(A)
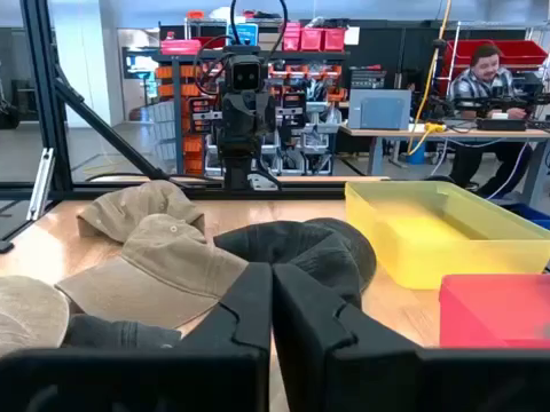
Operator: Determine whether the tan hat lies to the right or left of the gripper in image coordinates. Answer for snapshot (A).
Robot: Left
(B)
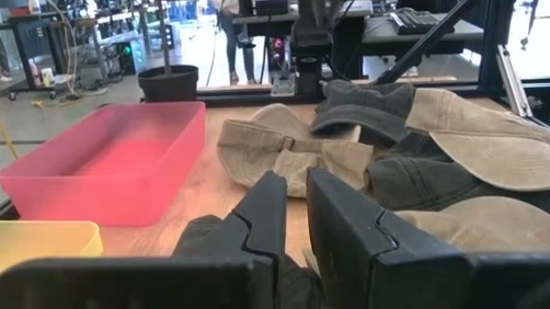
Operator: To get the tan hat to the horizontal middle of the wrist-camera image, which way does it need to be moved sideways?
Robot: Left
